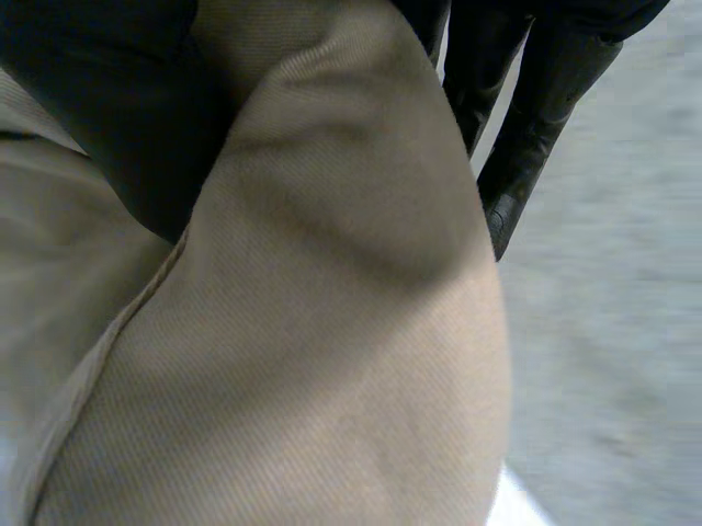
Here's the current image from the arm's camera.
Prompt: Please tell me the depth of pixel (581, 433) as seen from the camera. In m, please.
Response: 0.470

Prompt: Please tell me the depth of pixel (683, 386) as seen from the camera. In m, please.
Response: 0.438

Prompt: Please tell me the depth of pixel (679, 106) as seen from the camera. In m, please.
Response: 0.460

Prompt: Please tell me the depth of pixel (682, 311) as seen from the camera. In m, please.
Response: 0.444

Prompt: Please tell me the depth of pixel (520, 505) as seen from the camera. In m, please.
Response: 0.443

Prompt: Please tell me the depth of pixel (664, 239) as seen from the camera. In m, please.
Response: 0.455

